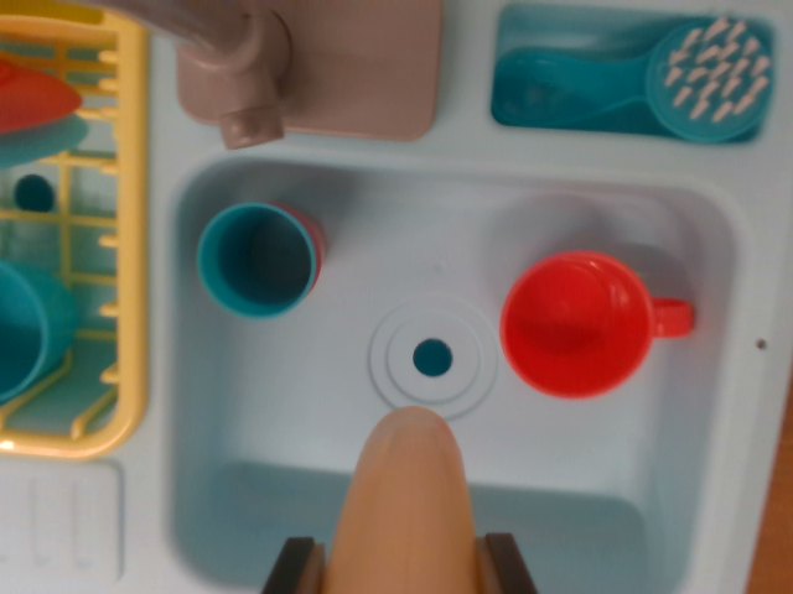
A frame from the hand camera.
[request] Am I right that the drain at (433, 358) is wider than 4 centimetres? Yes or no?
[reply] No.
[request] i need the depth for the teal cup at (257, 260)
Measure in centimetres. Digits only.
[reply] 32.1
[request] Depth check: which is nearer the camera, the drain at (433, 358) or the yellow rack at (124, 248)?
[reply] yellow rack
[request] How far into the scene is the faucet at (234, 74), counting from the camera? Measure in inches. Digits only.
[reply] 8.1
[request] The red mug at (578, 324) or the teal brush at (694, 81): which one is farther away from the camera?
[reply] red mug
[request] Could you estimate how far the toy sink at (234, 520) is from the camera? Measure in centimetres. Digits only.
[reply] 33.4
